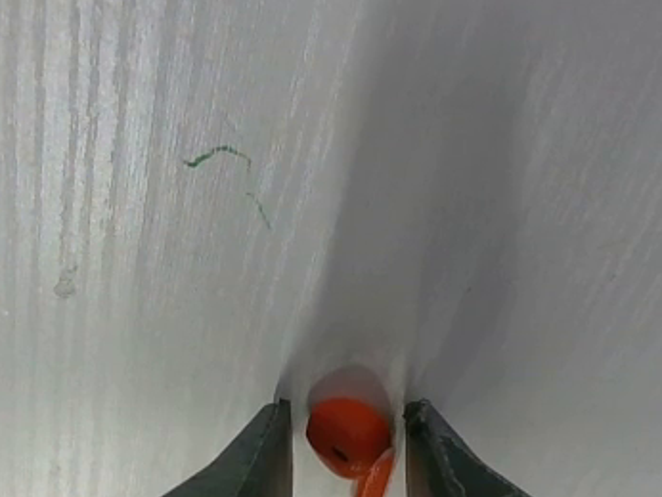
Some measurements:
the spot at (176, 20) z-depth (centimeters) ... 12
the spot at (215, 253) z-depth (centimeters) ... 13
the spot at (416, 0) z-depth (centimeters) ... 11
